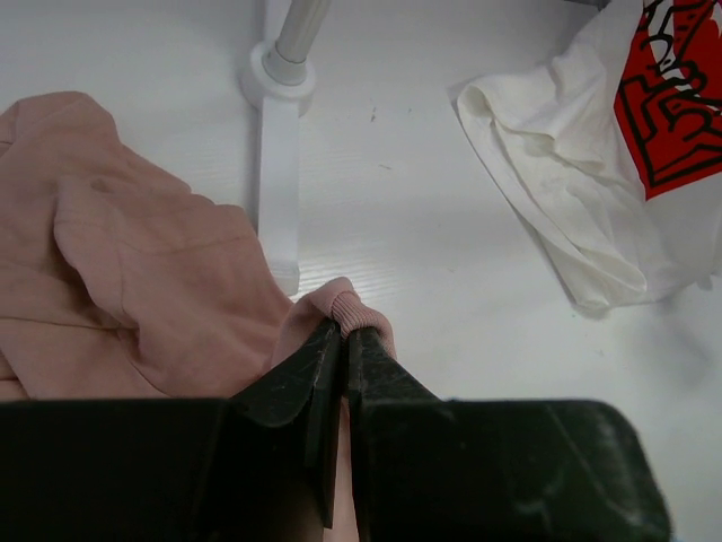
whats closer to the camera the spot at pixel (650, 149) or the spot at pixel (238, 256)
the spot at pixel (238, 256)

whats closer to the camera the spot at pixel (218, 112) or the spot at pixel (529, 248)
the spot at pixel (218, 112)

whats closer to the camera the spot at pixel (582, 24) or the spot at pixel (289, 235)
the spot at pixel (289, 235)

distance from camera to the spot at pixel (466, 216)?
409 millimeters

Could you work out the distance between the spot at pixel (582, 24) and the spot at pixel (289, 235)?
578 millimeters

